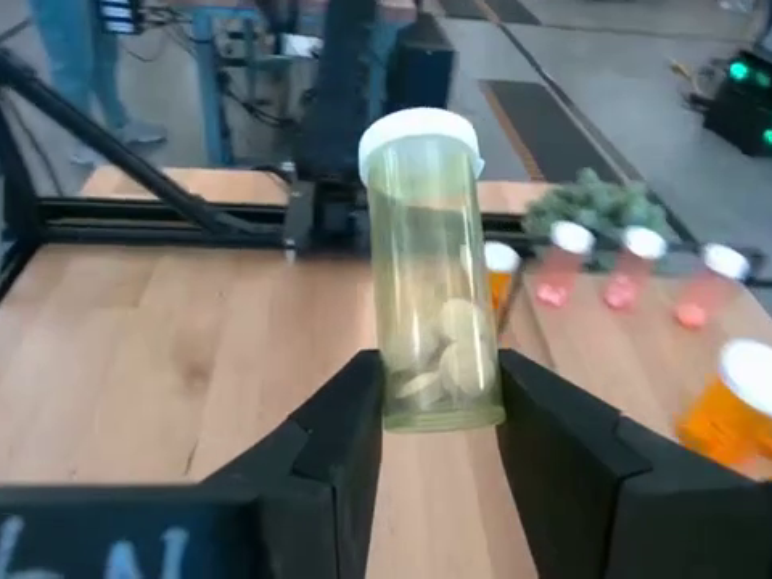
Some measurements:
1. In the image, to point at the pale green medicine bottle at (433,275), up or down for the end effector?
Up.
